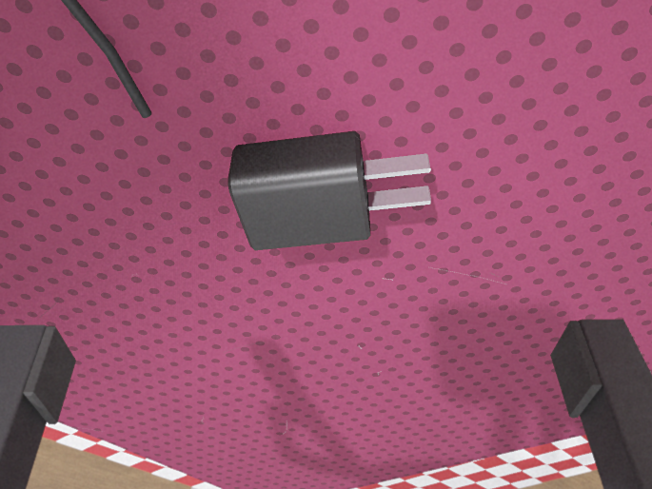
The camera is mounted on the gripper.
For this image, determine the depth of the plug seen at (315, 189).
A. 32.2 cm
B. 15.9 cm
B
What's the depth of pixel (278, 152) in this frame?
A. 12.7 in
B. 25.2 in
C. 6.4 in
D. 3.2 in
C
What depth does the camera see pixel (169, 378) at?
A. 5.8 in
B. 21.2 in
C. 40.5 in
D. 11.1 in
D
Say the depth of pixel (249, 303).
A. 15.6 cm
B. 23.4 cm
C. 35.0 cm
B
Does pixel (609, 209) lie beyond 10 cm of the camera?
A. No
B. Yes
B
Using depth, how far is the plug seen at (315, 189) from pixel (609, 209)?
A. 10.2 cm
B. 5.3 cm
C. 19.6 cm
A
